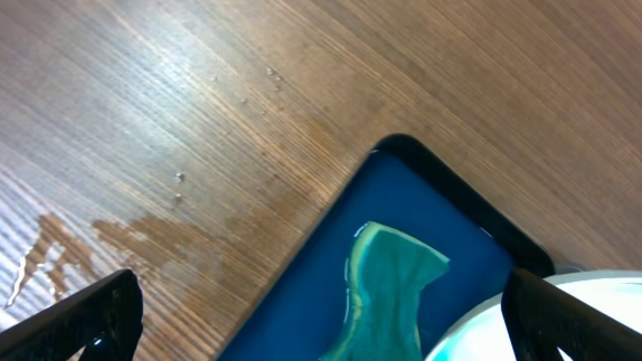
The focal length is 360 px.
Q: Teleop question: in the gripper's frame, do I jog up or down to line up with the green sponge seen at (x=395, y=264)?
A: down
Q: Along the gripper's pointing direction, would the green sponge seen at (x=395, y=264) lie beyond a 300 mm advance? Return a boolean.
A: false
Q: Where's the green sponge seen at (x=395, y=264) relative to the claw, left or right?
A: right
